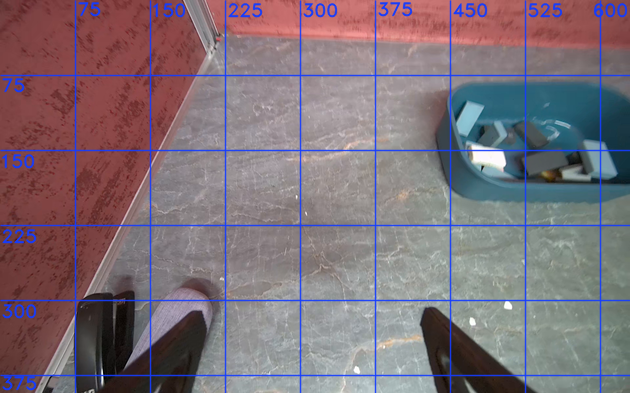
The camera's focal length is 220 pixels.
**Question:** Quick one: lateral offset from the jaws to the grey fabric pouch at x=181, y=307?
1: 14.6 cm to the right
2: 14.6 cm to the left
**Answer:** 2

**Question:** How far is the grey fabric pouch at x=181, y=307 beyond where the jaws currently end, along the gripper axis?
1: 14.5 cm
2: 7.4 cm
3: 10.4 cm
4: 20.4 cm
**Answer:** 3

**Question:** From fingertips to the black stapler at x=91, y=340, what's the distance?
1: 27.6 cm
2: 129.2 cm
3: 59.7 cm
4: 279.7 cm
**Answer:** 1

